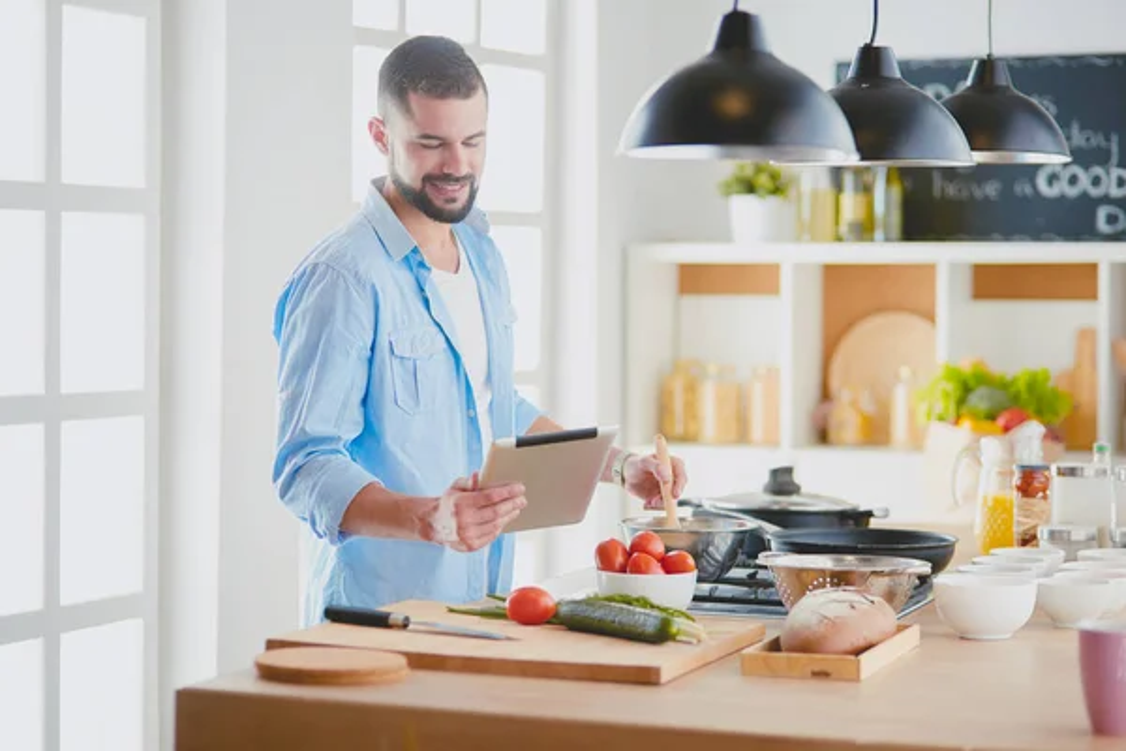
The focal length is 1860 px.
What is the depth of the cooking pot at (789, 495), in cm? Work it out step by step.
Edge pixels: (702, 500), (886, 515)
Physical size ~ 36.6 cm
Size in the image = sqrt((886 - 702)**2 + (515 - 500)**2) = 185 px
Depth = focal length * physical size / size in the image = 1860 * 36.6 / 185 = 368.0 cm
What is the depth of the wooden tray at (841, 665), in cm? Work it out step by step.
Edge pixels: (740, 664), (919, 644)
Physical size ~ 23.4 cm
Size in the image = sqrt((919 - 740)**2 + (664 - 644)**2) = 180 px
Depth = focal length * physical size / size in the image = 1860 * 23.4 / 180 = 241.8 cm
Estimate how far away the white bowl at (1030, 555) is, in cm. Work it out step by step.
Edge pixels: (990, 554), (1063, 558)
Physical size ~ 12.2 cm
Size in the image = sqrt((1063 - 990)**2 + (558 - 554)**2) = 73 px
Depth = focal length * physical size / size in the image = 1860 * 12.2 / 73 = 310.8 cm
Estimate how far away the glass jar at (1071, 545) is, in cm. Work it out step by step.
Edge pixels: (1038, 542), (1098, 544)
Physical size ~ 10.8 cm
Size in the image = sqrt((1098 - 1038)**2 + (544 - 542)**2) = 60 px
Depth = focal length * physical size / size in the image = 1860 * 10.8 / 60 = 334.8 cm
